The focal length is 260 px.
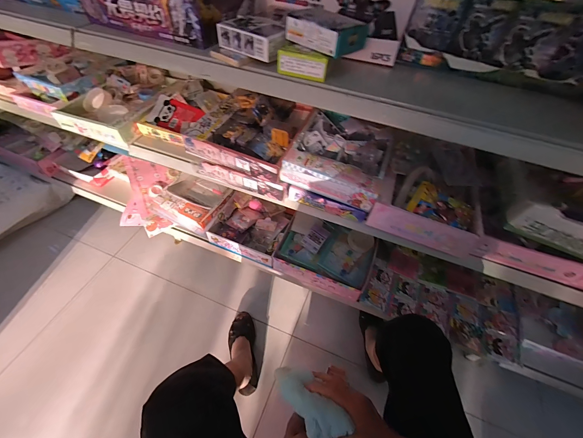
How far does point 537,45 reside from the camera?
414mm

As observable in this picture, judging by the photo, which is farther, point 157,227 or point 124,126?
point 157,227

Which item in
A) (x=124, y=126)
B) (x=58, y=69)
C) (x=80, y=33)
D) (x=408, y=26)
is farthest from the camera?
(x=58, y=69)

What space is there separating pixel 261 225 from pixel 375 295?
440mm

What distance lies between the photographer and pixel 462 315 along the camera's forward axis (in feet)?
2.51

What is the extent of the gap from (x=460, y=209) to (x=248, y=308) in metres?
0.85

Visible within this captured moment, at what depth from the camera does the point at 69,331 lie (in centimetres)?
90.8

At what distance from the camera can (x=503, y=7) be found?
42.4 centimetres

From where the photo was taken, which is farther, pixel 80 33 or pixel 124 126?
pixel 124 126

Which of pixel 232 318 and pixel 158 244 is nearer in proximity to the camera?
pixel 232 318

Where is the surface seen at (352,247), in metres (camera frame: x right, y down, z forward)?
(0.198, 0.093, 0.846)

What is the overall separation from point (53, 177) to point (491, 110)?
147.6 centimetres

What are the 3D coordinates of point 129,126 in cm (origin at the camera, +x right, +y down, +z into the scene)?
(-45.2, -25.7, 72.1)

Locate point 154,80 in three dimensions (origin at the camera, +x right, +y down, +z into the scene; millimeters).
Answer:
(-468, -475, 885)

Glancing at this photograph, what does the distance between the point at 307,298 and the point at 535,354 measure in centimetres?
65.6

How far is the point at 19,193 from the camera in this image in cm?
105.6

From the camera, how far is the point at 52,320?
925 millimetres

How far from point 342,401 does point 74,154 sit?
129.9cm

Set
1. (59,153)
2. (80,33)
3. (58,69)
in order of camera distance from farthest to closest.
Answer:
(59,153) > (58,69) > (80,33)

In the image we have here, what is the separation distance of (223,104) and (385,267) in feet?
2.27

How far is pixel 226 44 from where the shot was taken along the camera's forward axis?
0.47m

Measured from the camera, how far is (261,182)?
23.77 inches

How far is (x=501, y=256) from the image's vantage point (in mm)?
527
